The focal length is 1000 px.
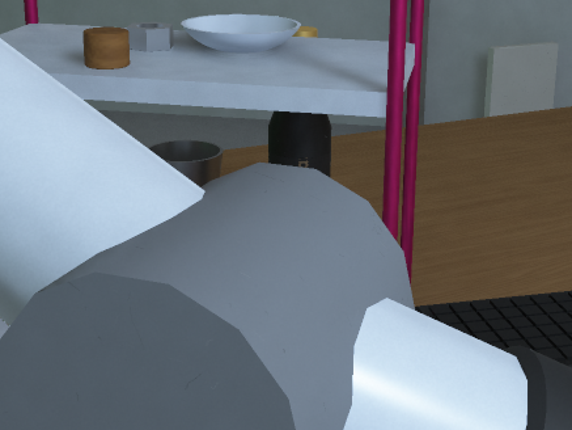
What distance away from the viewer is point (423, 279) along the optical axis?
95.5 centimetres

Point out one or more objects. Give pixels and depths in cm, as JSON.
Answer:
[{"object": "bowl", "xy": [244, 26], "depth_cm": 81.9}, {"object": "nut", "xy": [151, 36], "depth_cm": 76.3}, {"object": "cylinder", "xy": [106, 47], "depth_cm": 70.0}]

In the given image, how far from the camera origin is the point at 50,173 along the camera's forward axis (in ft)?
0.809

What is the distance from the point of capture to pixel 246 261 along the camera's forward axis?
8.68 inches

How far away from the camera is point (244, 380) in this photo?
20.3 centimetres

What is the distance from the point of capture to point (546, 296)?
2.882ft
